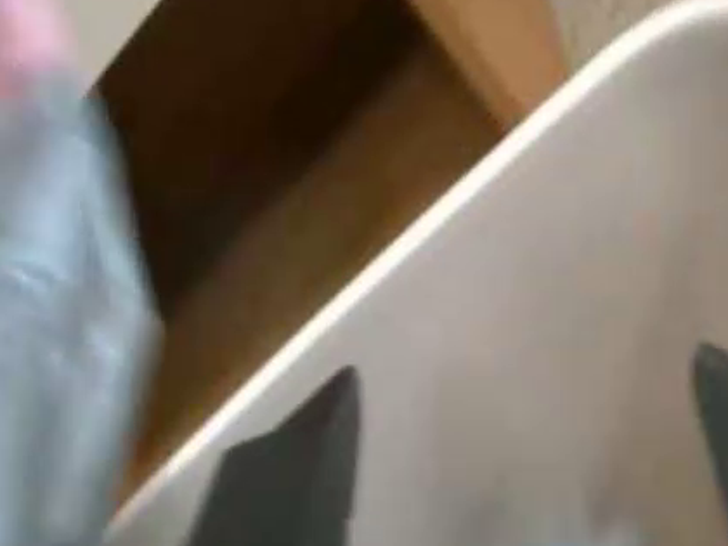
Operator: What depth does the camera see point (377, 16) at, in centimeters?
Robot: Roughly 71.8 cm.
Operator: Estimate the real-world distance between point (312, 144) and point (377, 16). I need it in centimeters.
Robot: Roughly 9.8 cm.
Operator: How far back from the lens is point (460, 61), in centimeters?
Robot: Roughly 41.3 cm.
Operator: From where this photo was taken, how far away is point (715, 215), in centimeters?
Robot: Roughly 18.8 cm.
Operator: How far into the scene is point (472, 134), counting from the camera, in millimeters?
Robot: Roughly 568 mm.
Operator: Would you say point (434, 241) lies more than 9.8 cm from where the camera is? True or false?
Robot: True.
